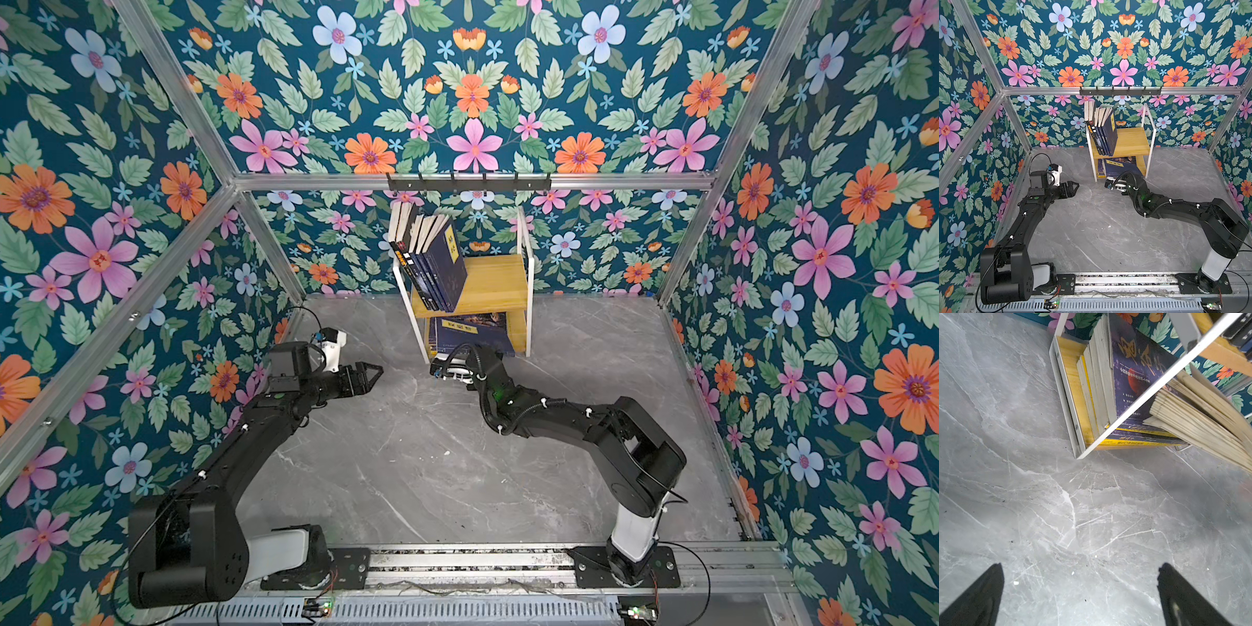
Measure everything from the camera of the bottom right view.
the navy book located at (1210, 426) separation from fingertips: 0.205 m.
